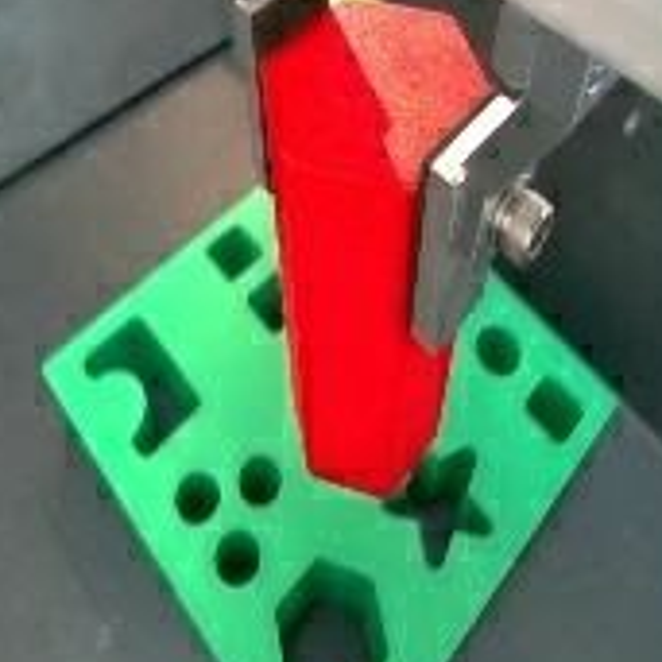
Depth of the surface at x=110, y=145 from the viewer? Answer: 18.8 inches.
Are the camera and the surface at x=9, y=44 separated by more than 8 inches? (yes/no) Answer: Yes.
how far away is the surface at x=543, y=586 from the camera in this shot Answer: 13.5 inches.
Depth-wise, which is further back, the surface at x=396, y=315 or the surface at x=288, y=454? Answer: The surface at x=288, y=454.
